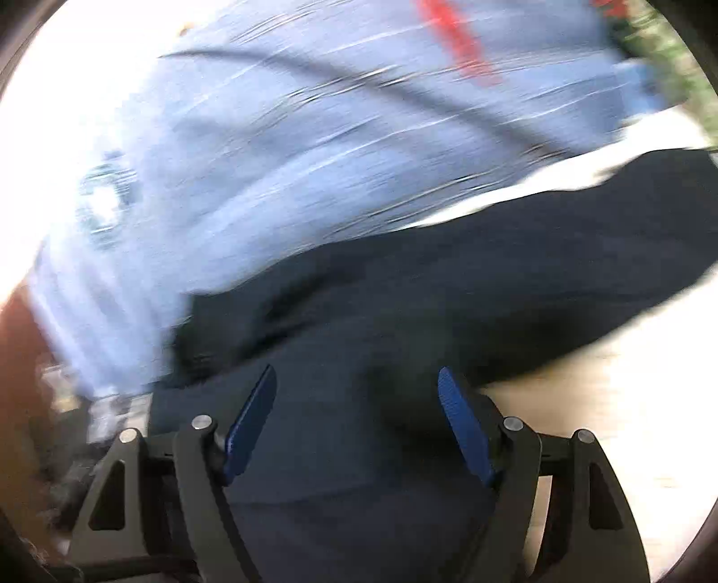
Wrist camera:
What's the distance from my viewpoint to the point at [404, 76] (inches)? 9
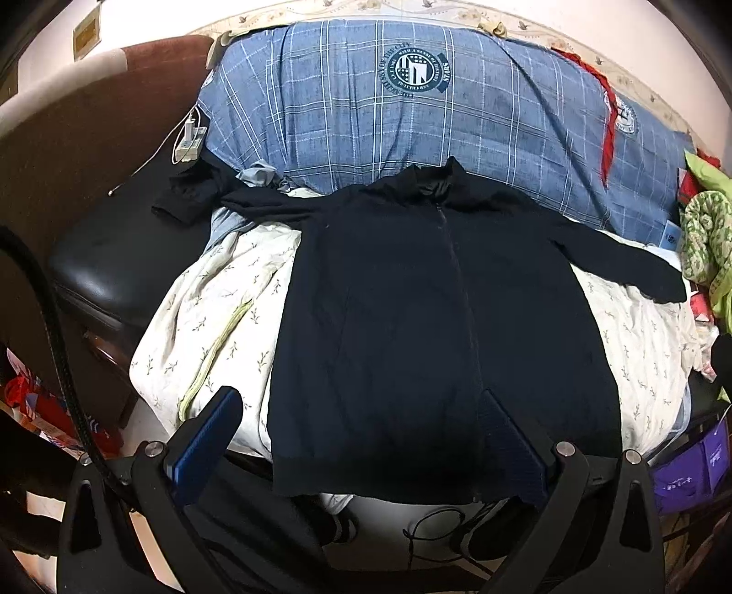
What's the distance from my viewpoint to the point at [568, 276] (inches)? 16
